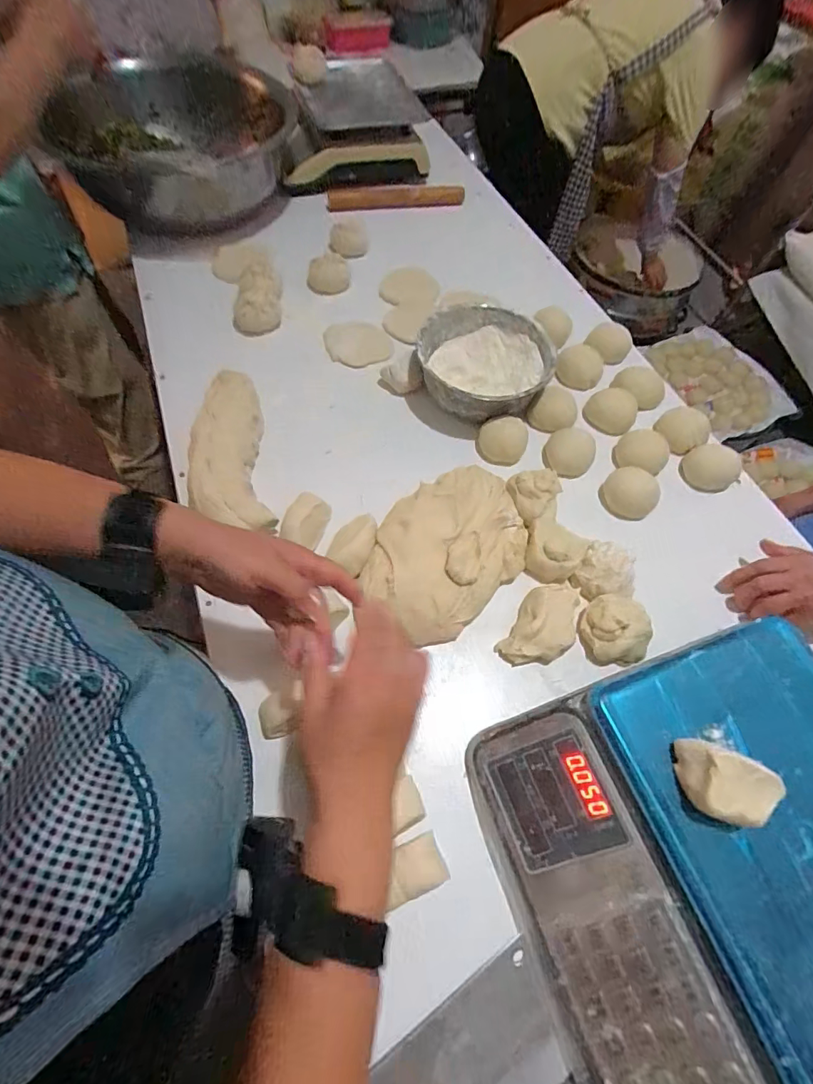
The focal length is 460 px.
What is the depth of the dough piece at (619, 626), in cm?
52.5
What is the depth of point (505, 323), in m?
0.656
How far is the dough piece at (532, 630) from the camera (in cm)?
52.9
